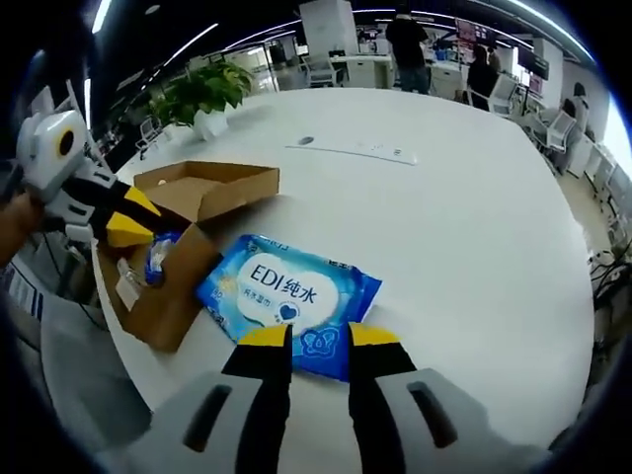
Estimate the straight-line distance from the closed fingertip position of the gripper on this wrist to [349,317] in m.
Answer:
0.05

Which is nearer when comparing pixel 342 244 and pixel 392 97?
pixel 342 244

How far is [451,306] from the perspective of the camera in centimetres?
18.1

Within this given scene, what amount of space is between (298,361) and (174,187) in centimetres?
39.8

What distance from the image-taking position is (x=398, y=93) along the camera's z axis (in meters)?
0.67

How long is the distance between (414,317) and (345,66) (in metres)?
3.39

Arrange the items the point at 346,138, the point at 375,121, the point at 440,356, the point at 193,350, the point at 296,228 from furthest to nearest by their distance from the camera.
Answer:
the point at 375,121 → the point at 346,138 → the point at 296,228 → the point at 193,350 → the point at 440,356

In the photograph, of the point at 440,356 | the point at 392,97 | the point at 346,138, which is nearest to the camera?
the point at 440,356

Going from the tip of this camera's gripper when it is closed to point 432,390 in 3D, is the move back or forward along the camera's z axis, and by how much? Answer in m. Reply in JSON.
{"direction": "back", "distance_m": 0.087}

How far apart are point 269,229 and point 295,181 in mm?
112

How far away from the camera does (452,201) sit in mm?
270

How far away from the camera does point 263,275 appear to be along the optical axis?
0.21 metres

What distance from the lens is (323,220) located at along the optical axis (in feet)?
0.95

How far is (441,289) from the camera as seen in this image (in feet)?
0.64

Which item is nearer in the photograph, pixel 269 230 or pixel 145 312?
pixel 145 312

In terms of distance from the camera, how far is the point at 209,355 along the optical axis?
18.8 centimetres

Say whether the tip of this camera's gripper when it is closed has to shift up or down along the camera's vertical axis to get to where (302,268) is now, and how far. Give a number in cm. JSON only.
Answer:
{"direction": "up", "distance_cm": 2.1}

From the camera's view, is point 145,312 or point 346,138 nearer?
point 145,312

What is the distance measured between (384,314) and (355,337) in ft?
0.42

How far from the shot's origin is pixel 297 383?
163mm

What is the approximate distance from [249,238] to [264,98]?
3.368 feet

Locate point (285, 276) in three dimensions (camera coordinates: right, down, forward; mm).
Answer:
(-31, 43, 203)

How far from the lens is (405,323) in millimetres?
183

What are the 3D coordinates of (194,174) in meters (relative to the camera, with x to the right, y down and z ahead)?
(-0.290, -0.140, 0.416)

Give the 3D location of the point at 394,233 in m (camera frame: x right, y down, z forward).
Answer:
(0.100, 0.000, 0.255)

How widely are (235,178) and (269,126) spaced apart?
31.8cm

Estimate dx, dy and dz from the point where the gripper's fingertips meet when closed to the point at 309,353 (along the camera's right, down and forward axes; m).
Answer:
(-0.017, 0.047, 0.029)
